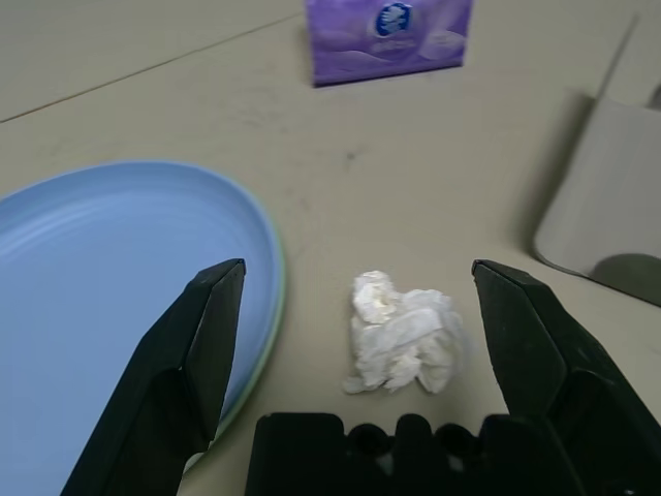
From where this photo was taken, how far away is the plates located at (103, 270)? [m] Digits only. 0.211
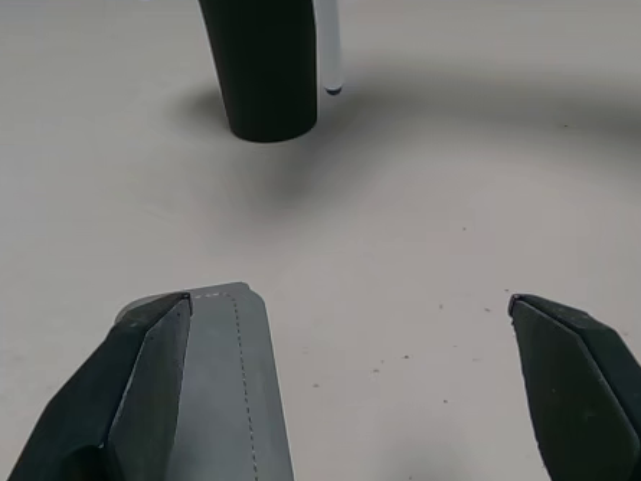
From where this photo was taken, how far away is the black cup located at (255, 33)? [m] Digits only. 0.322
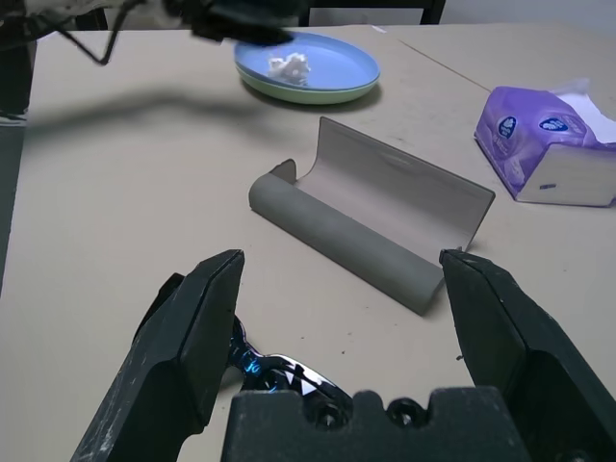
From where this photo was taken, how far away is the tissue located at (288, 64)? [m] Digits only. 0.428
